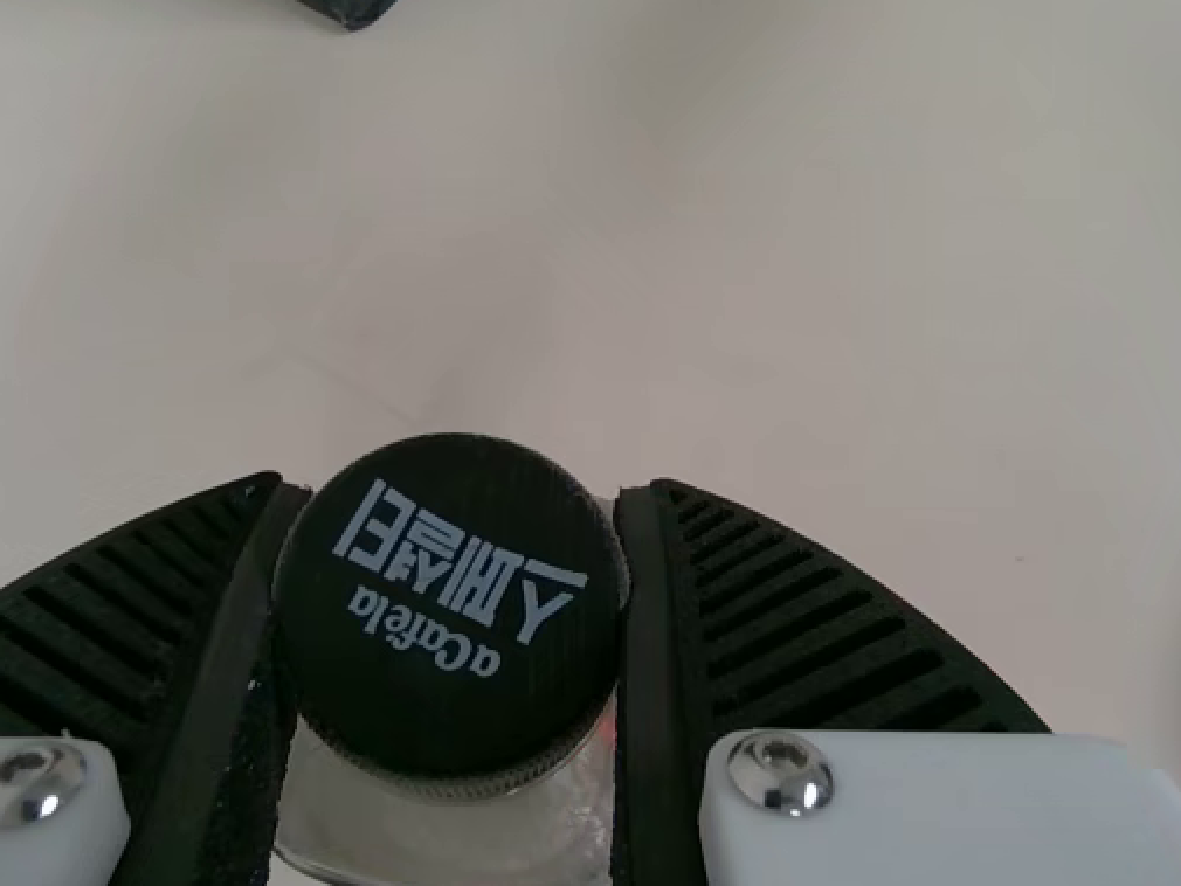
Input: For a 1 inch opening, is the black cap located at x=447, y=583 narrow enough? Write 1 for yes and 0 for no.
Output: 0
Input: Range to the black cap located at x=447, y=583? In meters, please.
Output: 0.098
